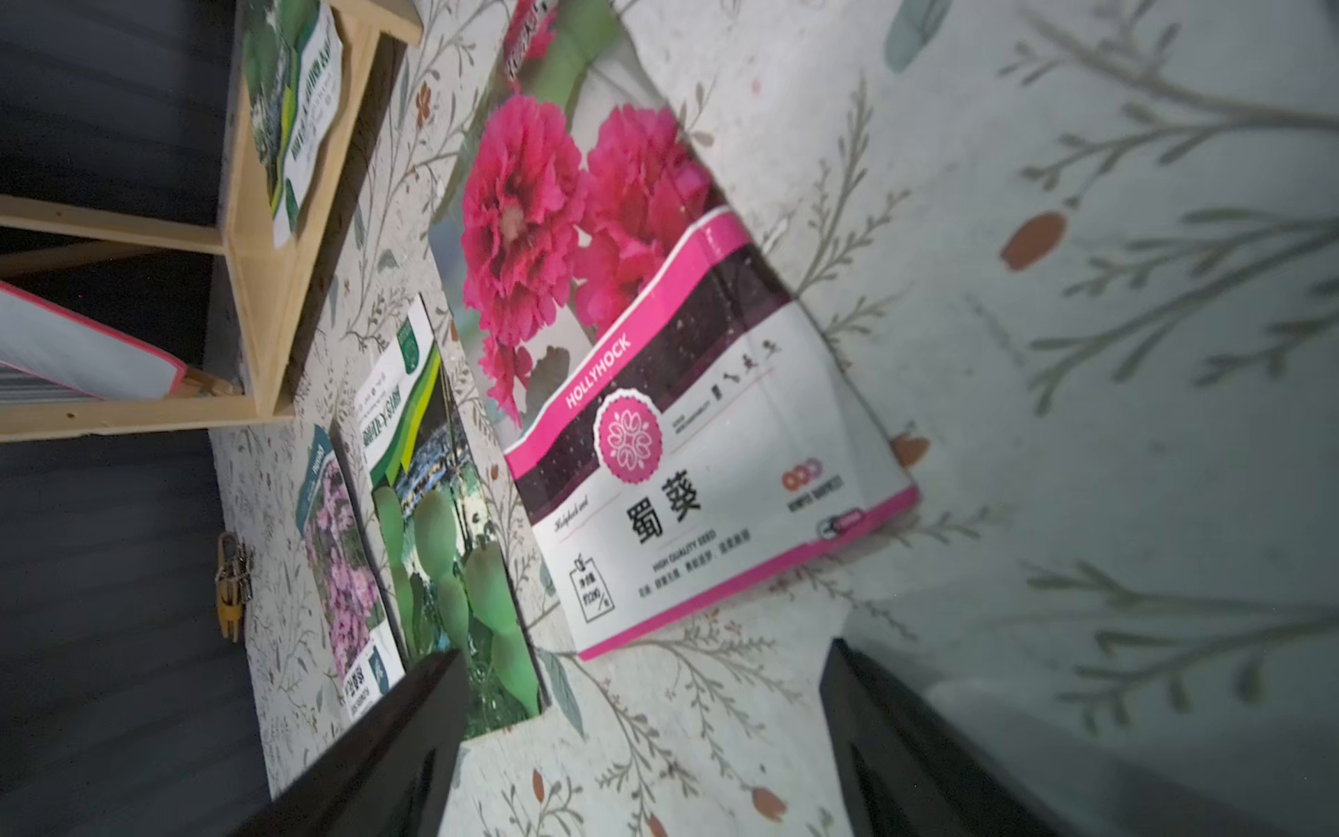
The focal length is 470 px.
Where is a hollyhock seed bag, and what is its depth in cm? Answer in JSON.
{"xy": [699, 457], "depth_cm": 11.8}
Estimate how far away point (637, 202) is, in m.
0.125
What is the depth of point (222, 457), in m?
0.638
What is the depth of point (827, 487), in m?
0.097
